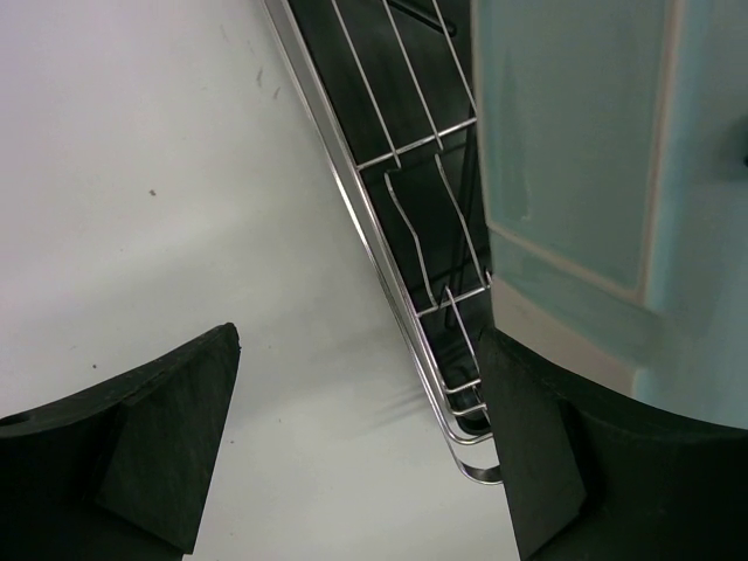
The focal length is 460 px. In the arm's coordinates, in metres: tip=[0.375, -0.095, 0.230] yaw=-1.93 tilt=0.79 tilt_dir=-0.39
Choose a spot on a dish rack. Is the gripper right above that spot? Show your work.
Dish rack: at (380, 67)
Spot straight below the gripper: (358, 282)
Gap right in the picture ≈ 0.017 m
Gap up in the picture ≈ 0.155 m
Picture right, in the arm's axes = (cos(yaw), sin(yaw)) = (cos(-1.93), sin(-1.93)) = (-0.352, -0.936)
Picture up, in the arm's axes = (-sin(yaw), cos(yaw)) = (0.936, -0.352)
Move = gap right × picture right + gap up × picture up = 0.017 × (-0.352, -0.936) + 0.155 × (0.936, -0.352) = (0.139, -0.070) m
Target = tip + move = (0.375, -0.095) + (0.139, -0.070) = (0.514, -0.165) m
Length of the move = √(0.139² + (-0.070)²) = 0.156 m
Lined up (within 0.02 m)? 0.156 ≥ 0.02, so no
